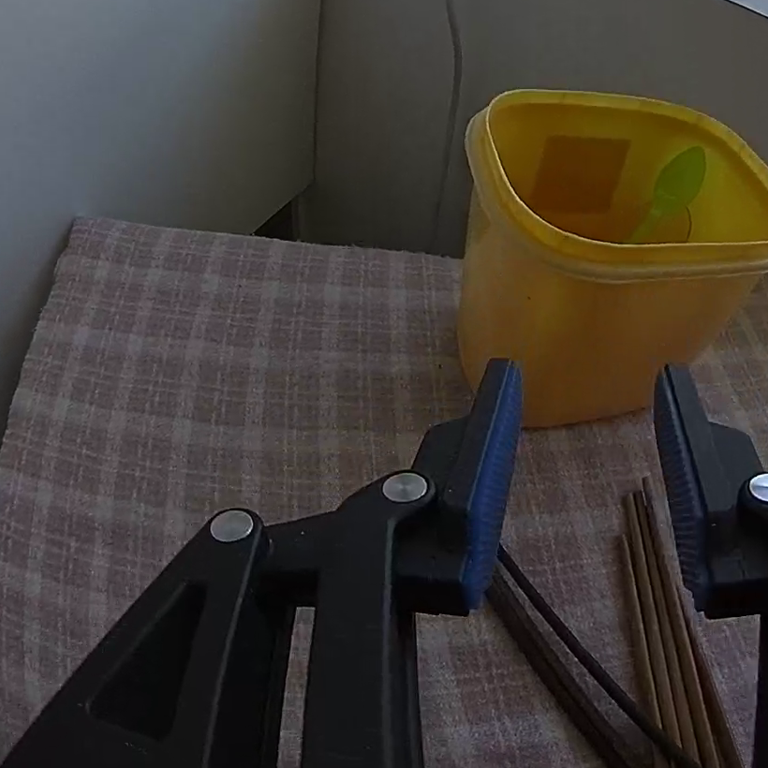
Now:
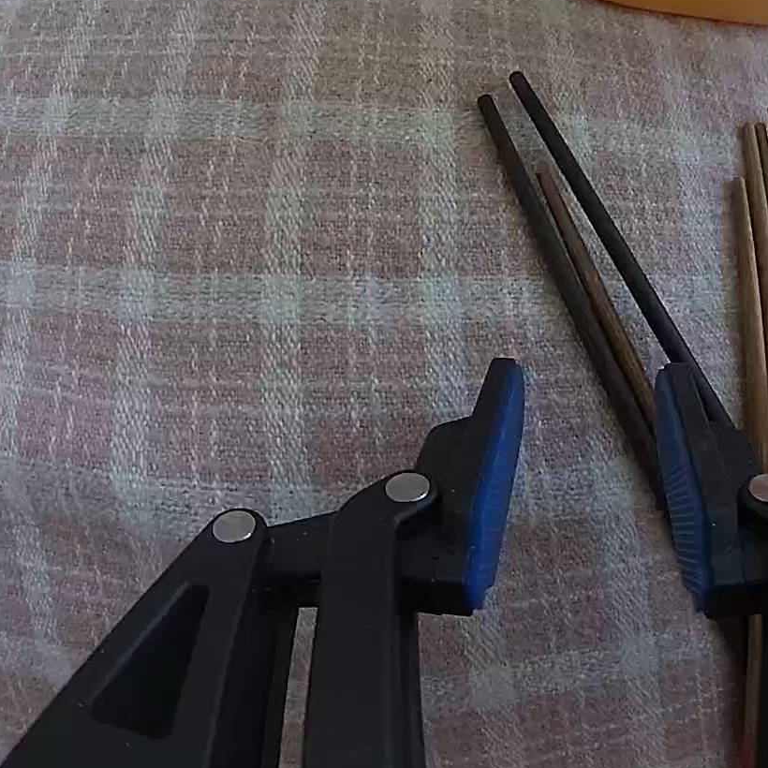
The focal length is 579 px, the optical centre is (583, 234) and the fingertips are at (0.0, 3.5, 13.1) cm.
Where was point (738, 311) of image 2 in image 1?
[626, 618]
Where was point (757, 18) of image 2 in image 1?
[629, 413]
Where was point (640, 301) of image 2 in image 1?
[552, 624]
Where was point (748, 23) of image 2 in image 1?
[628, 412]
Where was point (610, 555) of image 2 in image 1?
[554, 765]
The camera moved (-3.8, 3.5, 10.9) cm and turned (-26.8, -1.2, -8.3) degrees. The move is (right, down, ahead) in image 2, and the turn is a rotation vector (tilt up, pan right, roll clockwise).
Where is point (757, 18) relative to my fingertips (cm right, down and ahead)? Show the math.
Same point in image 1: (629, 413)
Lens distortion: too large to triangulate
Depth ≈ 20.1 cm
Right of the camera ≈ 6.6 cm
Down from the camera ≈ -8.2 cm
Offset = (right, down, depth) - fingertips = (6.6, -8.2, 20.1) - (0.0, 3.5, 13.1) = (6.6, -11.7, 7.0) cm
Between the fingers? no
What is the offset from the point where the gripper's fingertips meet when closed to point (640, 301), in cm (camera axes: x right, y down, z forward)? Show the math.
Same point in image 1: (552, 624)
Lens distortion: too large to triangulate
Depth ≈ 14.1 cm
Right of the camera = (x - centre x) * depth / focal length = (640 - 583) * 14.1 / 579 = 1.4 cm
Down from the camera = (y - centre y) * depth / focal length = (301 - 234) * 14.1 / 579 = 1.6 cm
Offset = (right, down, depth) - fingertips = (1.4, 1.6, 14.1) - (0.0, 3.5, 13.1) = (1.4, -1.9, 1.0) cm
Between the fingers? maybe
